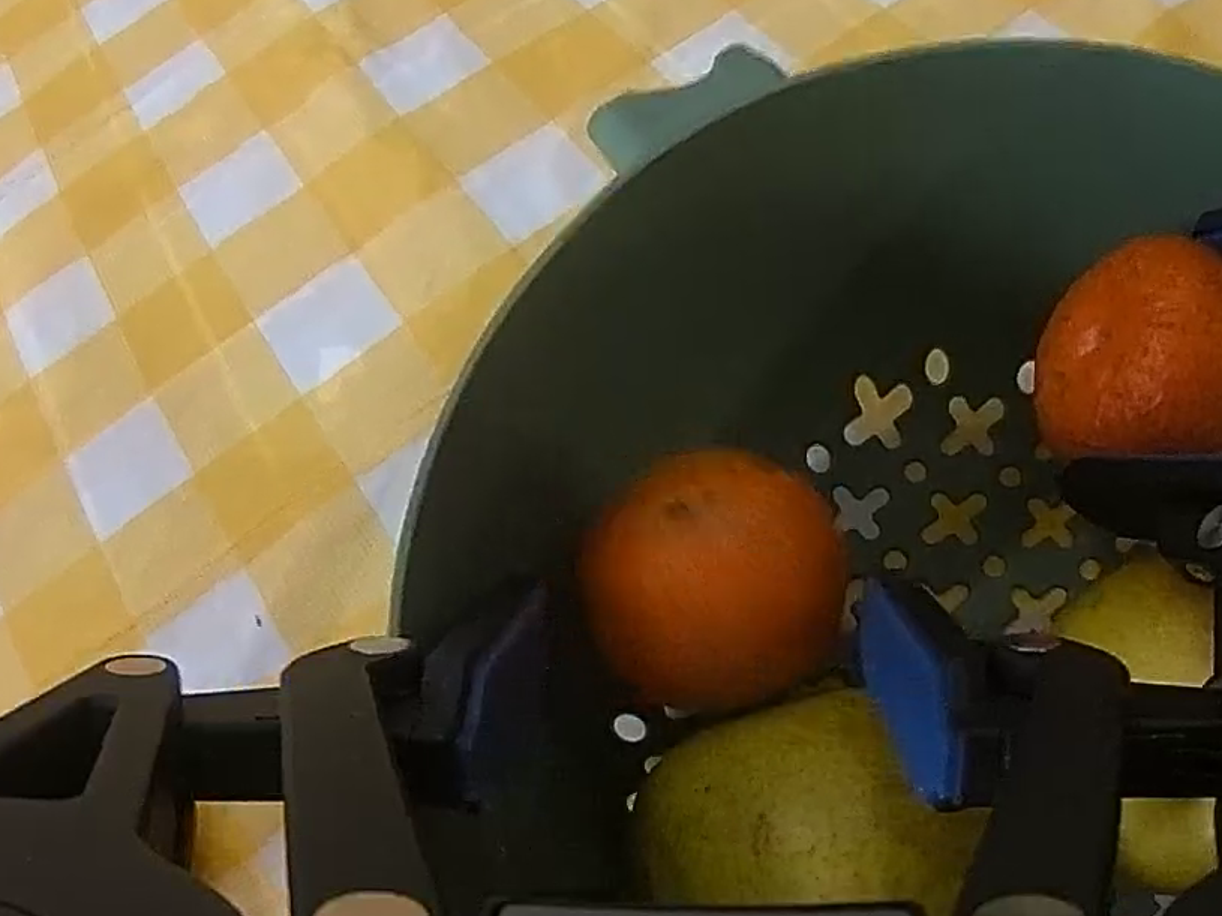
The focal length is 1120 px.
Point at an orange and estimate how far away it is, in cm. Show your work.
Pixel: (711, 583)
Endpoints: (675, 455), (756, 706)
Span in pixels = sqrt((756 - 675)**2 + (706 - 455)**2) = 264 px
Actual span ~ 3.6 cm
Depth = focal length * actual span / span in pixels = 1120 * 3.6 / 264 = 15.3 cm
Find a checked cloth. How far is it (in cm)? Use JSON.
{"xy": [251, 6], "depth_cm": 32.5}
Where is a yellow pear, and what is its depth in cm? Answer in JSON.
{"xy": [790, 808], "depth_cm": 14.4}
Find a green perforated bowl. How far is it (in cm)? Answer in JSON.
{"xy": [820, 171], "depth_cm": 19.2}
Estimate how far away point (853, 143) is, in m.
0.192
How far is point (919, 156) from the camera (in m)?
0.197
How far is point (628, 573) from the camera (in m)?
0.143
